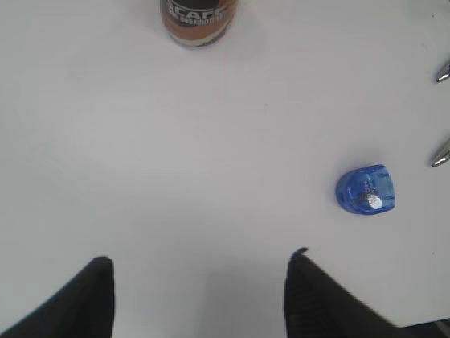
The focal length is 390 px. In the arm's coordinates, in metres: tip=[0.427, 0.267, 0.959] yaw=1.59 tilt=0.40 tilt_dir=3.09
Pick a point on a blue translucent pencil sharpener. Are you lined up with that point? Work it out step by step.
Blue translucent pencil sharpener: at (365, 192)
Spot straight below the gripper: (189, 227)
Offset right in the image ≈ 0.132 m
Offset up in the image ≈ 0.028 m
Image right, in the arm's axes = (cos(yaw), sin(yaw)) = (cos(1.59), sin(1.59)) = (-0.019, 1.000)
Image up, in the arm's axes = (-sin(yaw), cos(yaw)) = (-1.000, -0.019)
Move = offset right · image right + offset up · image up = 0.132 · (-0.019, 1.000) + 0.028 · (-1.000, -0.019) = (-0.031, 0.131) m
Target = tip + move = (0.427, 0.267) + (-0.031, 0.131) = (0.396, 0.398) m
Distance to move = √((-0.031)² + 0.131²) = 0.135 m
Lined up (within 0.02 m)? 0.135 ≥ 0.02, so no
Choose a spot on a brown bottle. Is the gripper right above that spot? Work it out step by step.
Brown bottle: at (195, 23)
Spot straight below the gripper: (189, 227)
Offset right in the image ≈ 0.002 m
Offset up in the image ≈ 0.142 m
Image right, in the arm's axes = (cos(yaw), sin(yaw)) = (cos(1.59), sin(1.59)) = (-0.019, 1.000)
Image up, in the arm's axes = (-sin(yaw), cos(yaw)) = (-1.000, -0.019)
Move = offset right · image right + offset up · image up = 0.002 · (-0.019, 1.000) + 0.142 · (-1.000, -0.019) = (-0.142, -0.001) m
Target = tip + move = (0.427, 0.267) + (-0.142, -0.001) = (0.285, 0.266) m
Distance to move = √((-0.142)² + (-0.001)²) = 0.142 m
Lined up (within 0.02 m)? 0.142 ≥ 0.02, so no
